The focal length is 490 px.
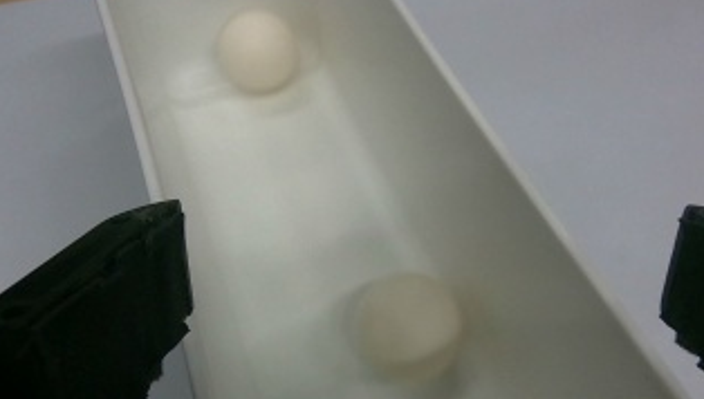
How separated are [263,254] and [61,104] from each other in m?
0.14

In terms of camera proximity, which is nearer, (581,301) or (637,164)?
(581,301)

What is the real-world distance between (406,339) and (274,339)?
5.5 centimetres

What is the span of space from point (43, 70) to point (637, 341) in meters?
0.31

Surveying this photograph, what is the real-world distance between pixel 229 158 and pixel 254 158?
0.01 metres

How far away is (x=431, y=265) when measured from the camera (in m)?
0.21

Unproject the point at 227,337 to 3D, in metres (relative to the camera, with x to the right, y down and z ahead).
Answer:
(-0.050, 0.056, 0.200)

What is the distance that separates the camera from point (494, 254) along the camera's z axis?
0.16 m

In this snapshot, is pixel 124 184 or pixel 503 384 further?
pixel 124 184

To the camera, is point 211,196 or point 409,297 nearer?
point 409,297

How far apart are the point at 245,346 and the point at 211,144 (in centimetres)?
10.5

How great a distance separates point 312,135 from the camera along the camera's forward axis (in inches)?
10.07

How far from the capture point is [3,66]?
0.28 meters

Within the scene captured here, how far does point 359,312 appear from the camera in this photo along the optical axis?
0.21 meters

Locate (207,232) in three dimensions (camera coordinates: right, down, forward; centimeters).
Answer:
(-6.6, 1.5, 22.6)

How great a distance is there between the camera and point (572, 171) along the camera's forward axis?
0.811 feet

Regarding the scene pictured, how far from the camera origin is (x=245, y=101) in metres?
0.27

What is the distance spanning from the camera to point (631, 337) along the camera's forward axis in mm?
107

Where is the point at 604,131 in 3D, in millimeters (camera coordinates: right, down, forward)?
(140, -38, 262)

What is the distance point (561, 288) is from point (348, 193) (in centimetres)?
12.8

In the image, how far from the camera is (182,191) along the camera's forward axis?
23.3cm

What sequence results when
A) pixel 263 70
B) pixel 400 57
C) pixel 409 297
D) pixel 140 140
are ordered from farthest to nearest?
1. pixel 263 70
2. pixel 409 297
3. pixel 400 57
4. pixel 140 140

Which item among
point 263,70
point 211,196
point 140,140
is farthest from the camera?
point 263,70
